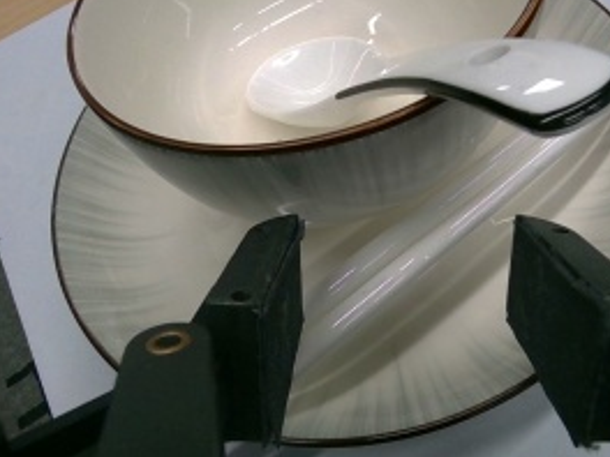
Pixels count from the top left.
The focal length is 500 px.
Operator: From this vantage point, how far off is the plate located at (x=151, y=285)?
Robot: about 15.4 cm
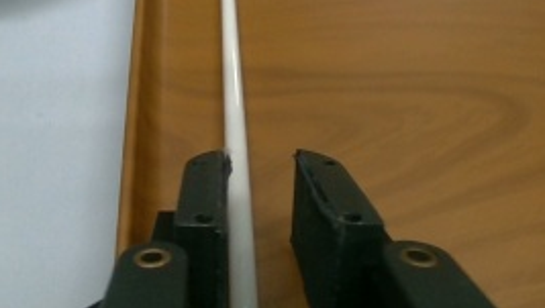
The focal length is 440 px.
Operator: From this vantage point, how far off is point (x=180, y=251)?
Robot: about 6.9 cm
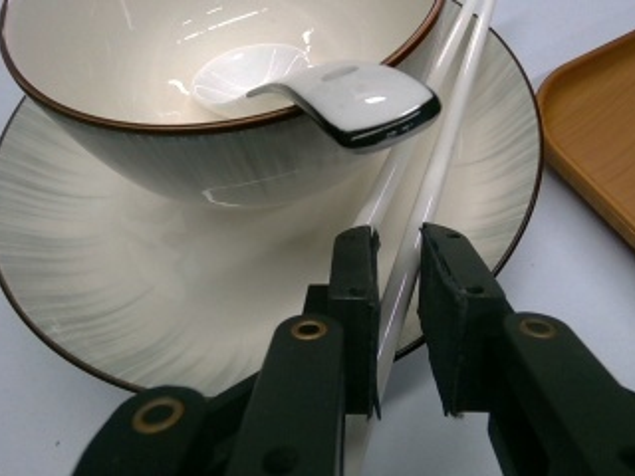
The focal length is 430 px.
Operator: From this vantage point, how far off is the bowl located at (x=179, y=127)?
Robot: about 8.5 cm
